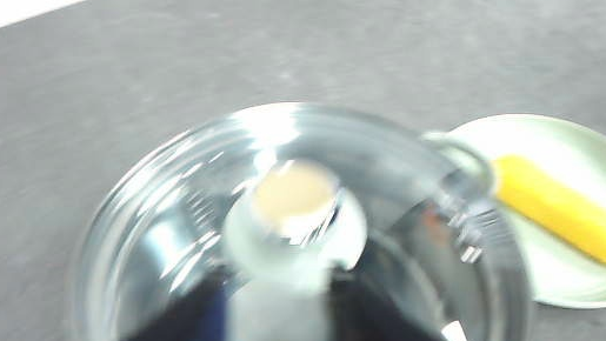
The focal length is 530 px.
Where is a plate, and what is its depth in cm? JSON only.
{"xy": [595, 166], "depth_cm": 49.0}
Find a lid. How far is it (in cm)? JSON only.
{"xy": [285, 193], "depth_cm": 24.7}
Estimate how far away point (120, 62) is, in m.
0.626
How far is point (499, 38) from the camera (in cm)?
63.1
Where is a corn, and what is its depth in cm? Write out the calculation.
Location: (595, 231)
Edges: (557, 234), (581, 194)
Size in pixels = sqrt((581 - 557)^2 + (234 - 194)^2) = 47 px
Physical size: about 3.7 cm
Distance from the camera = focal length * physical size / size in pixels = 530 * 3.7 / 47 = 41.7 cm
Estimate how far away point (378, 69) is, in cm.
60.2
